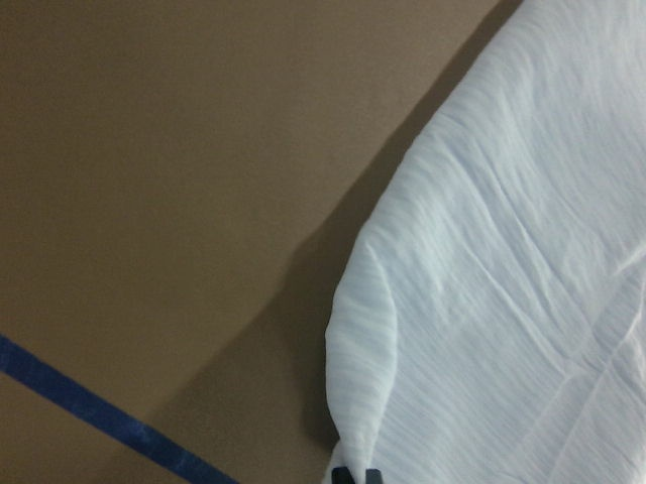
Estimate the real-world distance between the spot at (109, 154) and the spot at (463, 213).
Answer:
About 15.0 cm.
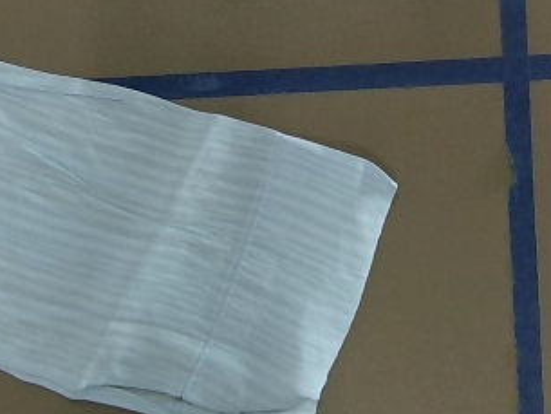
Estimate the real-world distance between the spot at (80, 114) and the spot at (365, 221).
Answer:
About 12.1 cm.
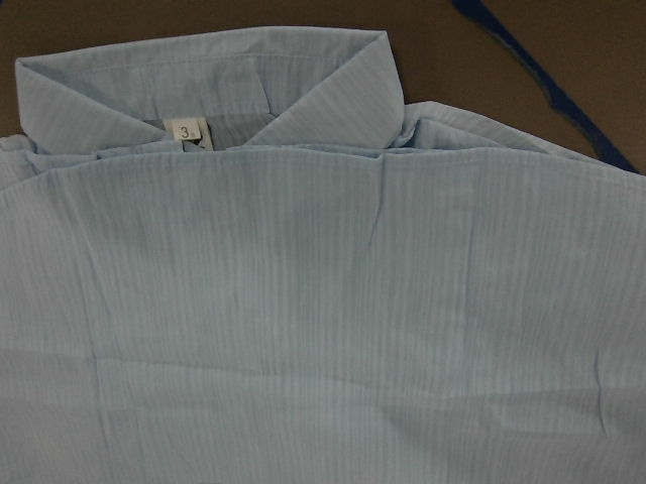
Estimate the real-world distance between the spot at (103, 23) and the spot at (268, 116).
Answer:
About 9.8 cm.
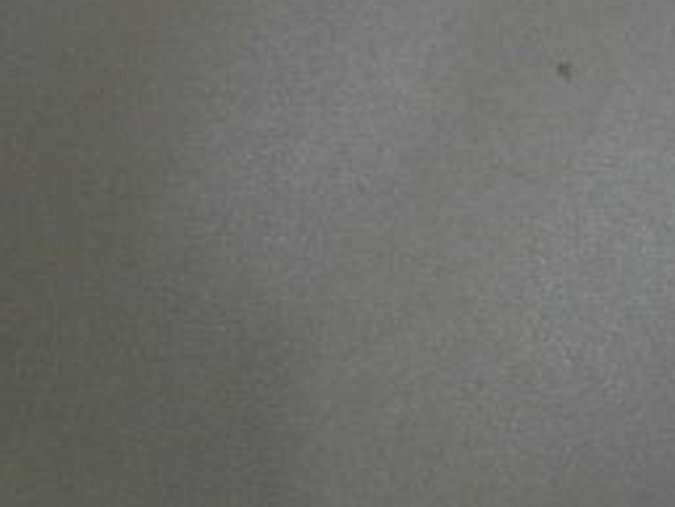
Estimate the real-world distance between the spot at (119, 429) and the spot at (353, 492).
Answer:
About 4.3 cm.
